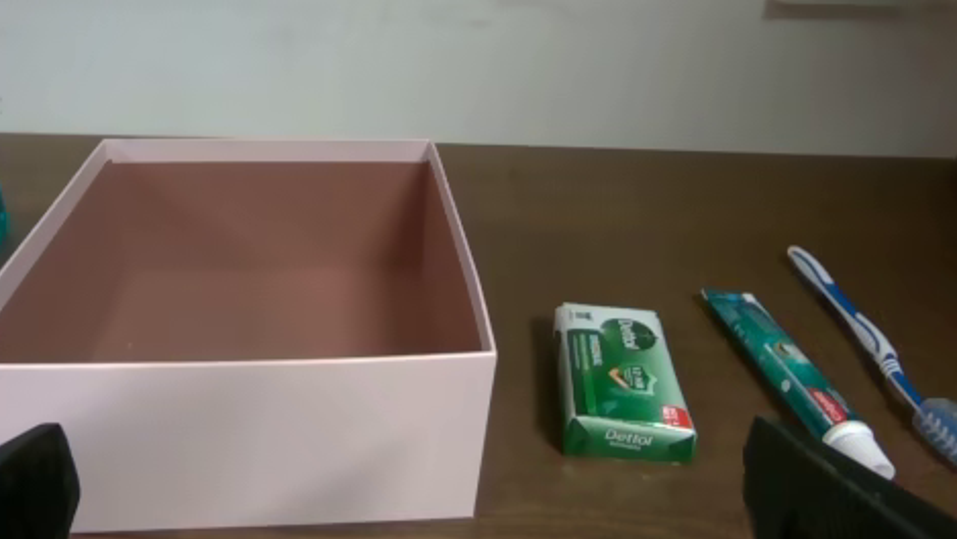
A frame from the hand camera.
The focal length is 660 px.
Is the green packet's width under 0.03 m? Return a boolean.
False
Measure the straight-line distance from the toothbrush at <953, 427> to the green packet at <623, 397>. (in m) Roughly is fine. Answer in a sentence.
From the toothbrush at <953, 427> to the green packet at <623, 397> it is 0.16 m.
